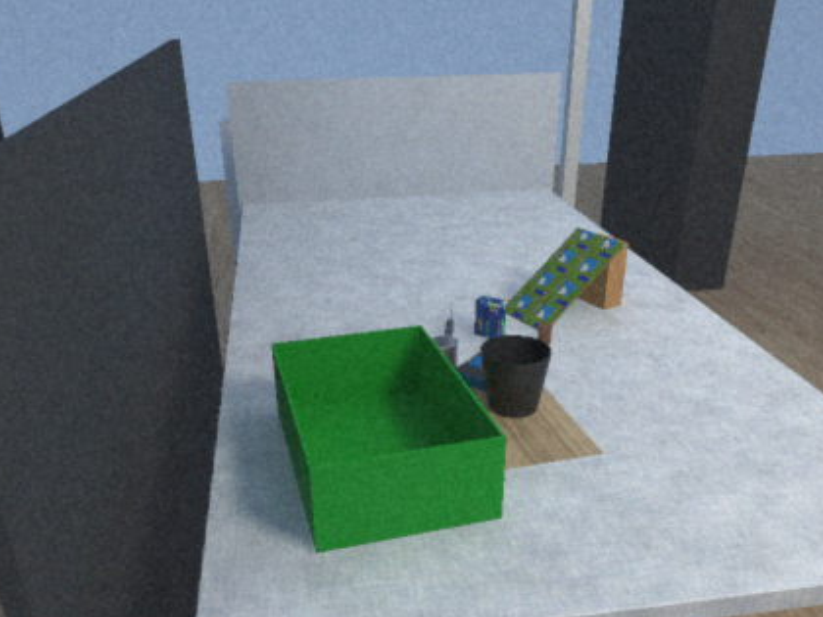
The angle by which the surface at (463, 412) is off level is 90°.
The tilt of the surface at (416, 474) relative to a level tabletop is 90°.
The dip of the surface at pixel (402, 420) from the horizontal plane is 0°.
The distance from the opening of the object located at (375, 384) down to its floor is 10 centimeters.
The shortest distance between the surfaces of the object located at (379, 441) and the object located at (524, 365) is 6 centimeters.
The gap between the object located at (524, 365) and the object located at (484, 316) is 17 centimeters.
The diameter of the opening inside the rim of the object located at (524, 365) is 9 centimeters.
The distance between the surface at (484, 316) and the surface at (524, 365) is 28 centimeters.
